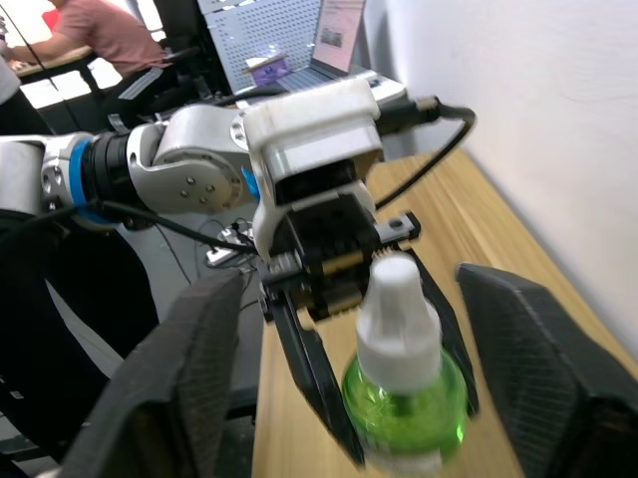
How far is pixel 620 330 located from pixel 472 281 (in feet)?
1.056

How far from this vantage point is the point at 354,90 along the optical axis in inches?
5.34

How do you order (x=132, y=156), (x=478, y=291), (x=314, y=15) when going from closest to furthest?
1. (x=478, y=291)
2. (x=132, y=156)
3. (x=314, y=15)

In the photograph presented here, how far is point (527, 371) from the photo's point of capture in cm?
7.0

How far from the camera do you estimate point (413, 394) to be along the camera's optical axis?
0.120 meters

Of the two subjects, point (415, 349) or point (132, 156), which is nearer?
point (415, 349)

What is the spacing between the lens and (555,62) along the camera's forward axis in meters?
0.364

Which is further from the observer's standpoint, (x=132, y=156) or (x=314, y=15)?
(x=314, y=15)

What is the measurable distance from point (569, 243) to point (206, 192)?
1.179ft

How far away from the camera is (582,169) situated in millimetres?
354

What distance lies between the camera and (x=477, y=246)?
42.7cm

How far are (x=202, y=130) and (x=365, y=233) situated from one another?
0.131 meters

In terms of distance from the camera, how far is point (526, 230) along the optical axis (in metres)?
0.426

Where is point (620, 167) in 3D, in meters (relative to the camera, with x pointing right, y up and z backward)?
(0.244, 0.055, -0.309)

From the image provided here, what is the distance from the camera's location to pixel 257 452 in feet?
1.012

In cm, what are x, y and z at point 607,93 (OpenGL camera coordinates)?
(23.3, 11.5, -30.7)

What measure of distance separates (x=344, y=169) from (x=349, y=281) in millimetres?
53
